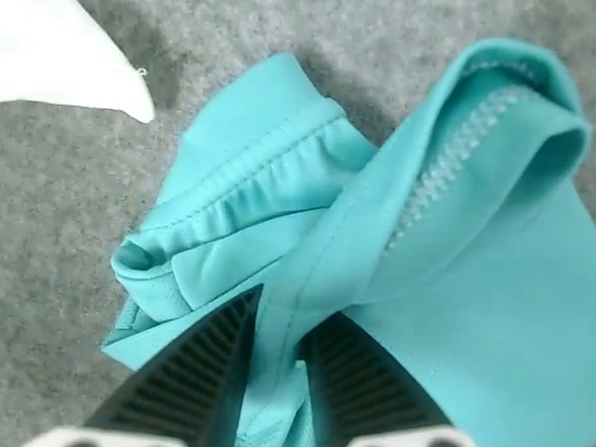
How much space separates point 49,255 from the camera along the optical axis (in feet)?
0.562

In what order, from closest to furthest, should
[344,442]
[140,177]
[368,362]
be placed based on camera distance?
[344,442] → [368,362] → [140,177]

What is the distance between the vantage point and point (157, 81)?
0.156m

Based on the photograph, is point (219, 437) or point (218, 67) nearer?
point (219, 437)

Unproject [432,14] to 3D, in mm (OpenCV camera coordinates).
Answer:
(44, -68, 146)

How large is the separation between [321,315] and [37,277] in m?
0.119

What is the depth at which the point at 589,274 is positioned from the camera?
0.144 meters

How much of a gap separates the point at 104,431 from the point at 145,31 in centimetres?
12.7

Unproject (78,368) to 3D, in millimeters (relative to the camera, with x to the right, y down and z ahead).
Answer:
(-87, 57, 180)

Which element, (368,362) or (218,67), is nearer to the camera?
(368,362)

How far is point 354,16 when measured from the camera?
148 mm

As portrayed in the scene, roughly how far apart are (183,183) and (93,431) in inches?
3.19

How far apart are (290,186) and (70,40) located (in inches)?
3.36

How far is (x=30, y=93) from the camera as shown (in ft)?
0.514

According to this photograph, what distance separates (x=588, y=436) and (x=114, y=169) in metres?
0.195

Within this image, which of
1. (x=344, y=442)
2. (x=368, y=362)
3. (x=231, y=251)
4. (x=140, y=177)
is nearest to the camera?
(x=344, y=442)

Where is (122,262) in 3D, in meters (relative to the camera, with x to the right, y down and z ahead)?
(-0.055, 0.012, 0.142)

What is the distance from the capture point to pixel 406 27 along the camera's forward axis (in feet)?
0.484

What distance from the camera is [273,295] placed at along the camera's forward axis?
121 millimetres

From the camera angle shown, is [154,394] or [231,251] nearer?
[154,394]

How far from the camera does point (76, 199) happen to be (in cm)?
16.6

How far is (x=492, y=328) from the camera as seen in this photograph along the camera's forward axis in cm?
14.9
